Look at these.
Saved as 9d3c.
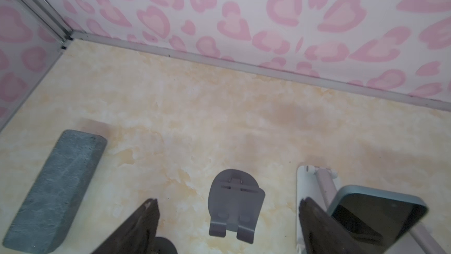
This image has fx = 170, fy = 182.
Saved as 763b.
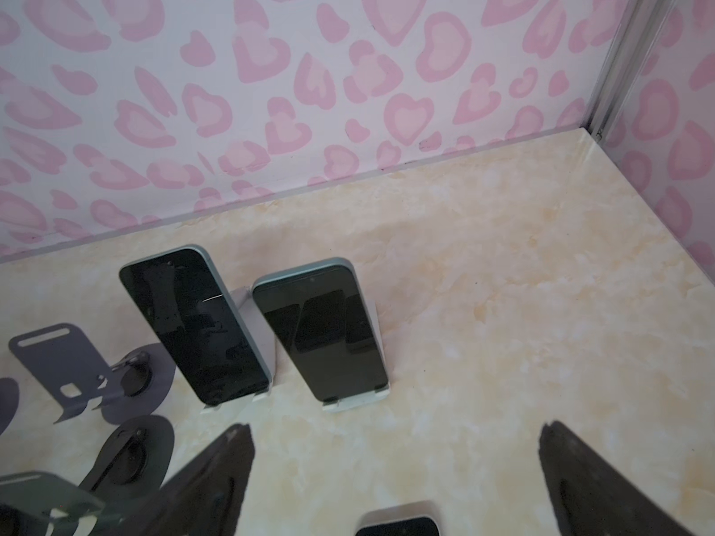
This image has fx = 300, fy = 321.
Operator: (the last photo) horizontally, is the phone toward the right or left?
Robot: Left
